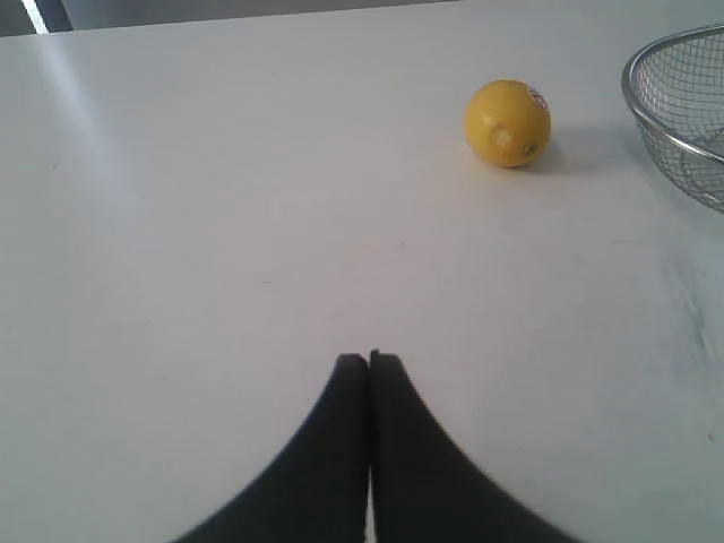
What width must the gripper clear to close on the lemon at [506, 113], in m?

It's about 0.06 m across.

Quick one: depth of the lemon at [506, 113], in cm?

Maybe 36 cm.

